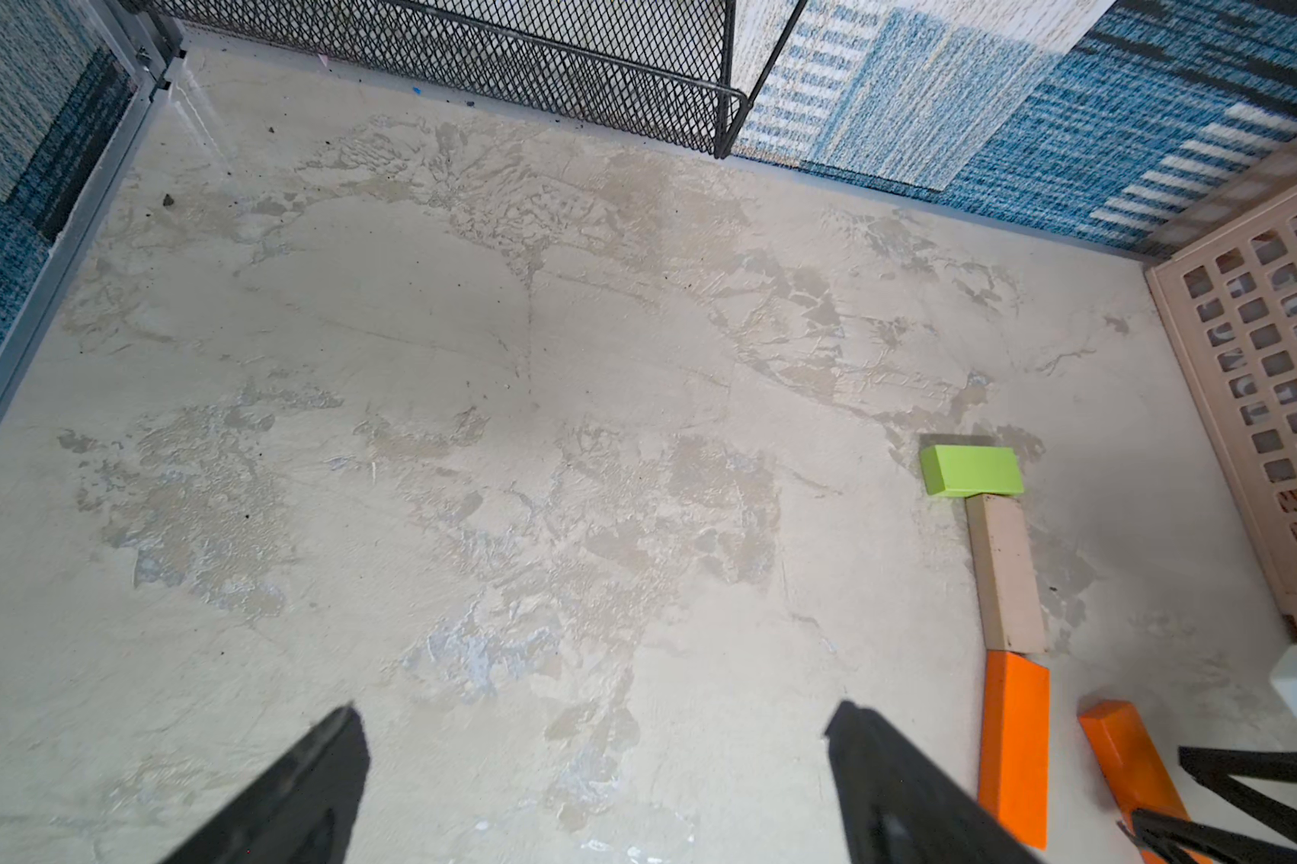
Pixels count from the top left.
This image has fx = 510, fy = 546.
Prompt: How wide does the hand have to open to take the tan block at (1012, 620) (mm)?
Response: 36

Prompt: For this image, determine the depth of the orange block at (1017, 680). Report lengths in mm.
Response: 297

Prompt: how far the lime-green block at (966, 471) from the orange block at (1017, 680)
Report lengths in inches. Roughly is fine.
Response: 5

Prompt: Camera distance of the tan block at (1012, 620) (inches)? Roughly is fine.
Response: 12

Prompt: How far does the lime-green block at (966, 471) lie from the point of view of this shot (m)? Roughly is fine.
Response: 0.33

